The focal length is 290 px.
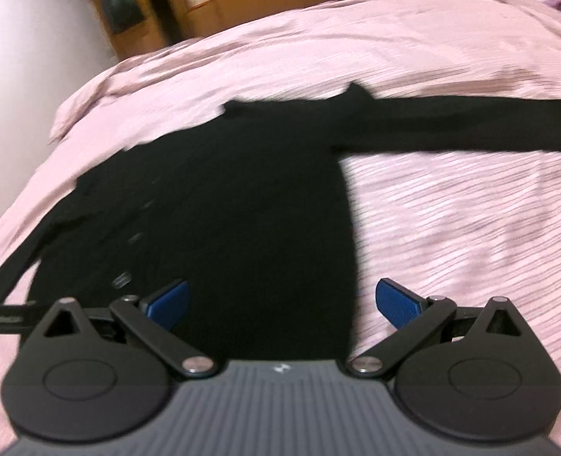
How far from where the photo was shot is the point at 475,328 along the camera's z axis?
64 millimetres

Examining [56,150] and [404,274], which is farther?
[56,150]

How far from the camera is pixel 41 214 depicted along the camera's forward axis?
45.0 cm

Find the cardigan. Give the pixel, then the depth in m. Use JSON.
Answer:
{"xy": [239, 204], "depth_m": 0.283}

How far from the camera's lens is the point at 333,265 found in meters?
0.211

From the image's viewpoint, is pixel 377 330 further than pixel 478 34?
No

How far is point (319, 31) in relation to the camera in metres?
0.713

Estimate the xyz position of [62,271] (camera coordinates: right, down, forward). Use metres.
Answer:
(-0.281, 0.060, 0.294)

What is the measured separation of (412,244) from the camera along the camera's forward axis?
20.4cm

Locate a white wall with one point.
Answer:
(25, 49)

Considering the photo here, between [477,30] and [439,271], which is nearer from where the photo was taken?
[439,271]

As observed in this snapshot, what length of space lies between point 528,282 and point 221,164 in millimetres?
337

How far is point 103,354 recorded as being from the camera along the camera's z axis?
0.177 feet

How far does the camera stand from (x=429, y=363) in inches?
2.10

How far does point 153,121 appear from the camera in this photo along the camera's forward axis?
0.522 meters

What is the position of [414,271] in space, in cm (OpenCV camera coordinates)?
(9.6, 3.2, 19.1)

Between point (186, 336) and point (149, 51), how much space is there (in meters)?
3.403

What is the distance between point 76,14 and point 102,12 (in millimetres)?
373

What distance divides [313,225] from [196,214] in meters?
0.126

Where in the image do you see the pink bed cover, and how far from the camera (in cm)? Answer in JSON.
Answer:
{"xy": [453, 224], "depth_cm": 20.1}
